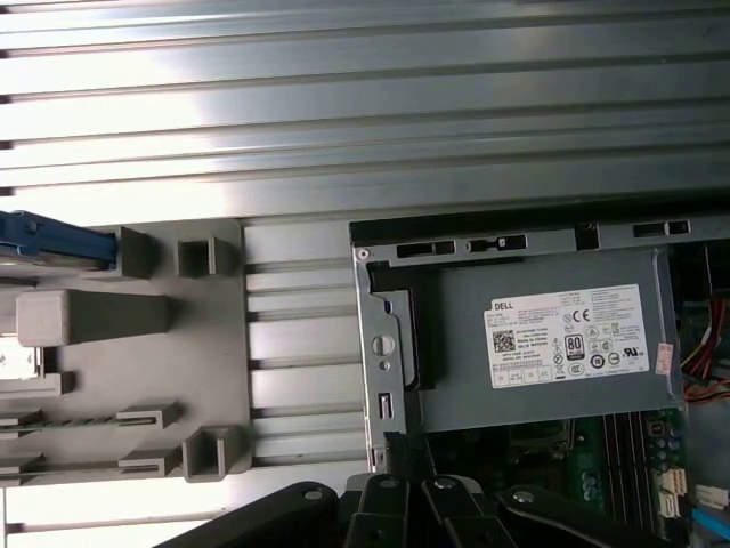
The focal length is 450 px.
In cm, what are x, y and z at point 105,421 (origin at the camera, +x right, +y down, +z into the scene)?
(-20.3, 11.1, 35.0)

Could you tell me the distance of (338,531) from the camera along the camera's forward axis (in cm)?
10.5

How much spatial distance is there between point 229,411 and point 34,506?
6.98 inches

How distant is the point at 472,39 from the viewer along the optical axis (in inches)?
15.07

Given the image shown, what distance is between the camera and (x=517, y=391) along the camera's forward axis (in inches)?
8.47

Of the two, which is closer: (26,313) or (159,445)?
(26,313)

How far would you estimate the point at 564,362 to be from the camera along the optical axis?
21.6 centimetres

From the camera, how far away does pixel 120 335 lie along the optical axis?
0.293 m

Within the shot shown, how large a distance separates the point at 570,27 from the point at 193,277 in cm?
37.9

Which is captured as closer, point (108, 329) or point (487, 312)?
point (487, 312)

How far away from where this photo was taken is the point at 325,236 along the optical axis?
0.374 m

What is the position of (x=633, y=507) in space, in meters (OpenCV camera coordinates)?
(0.210, 0.178, 0.348)

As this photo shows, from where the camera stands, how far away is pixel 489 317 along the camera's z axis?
0.216 meters

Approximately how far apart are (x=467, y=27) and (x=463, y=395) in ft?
1.053

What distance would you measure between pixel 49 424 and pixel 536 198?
1.421 feet

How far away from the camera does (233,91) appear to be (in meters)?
0.380

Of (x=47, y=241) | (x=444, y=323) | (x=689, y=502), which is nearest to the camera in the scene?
(x=444, y=323)

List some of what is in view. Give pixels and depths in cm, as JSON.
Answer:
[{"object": "power supply", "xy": [548, 344], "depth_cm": 21.6}, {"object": "grey slotted holder", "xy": [147, 344], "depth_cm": 36.4}]
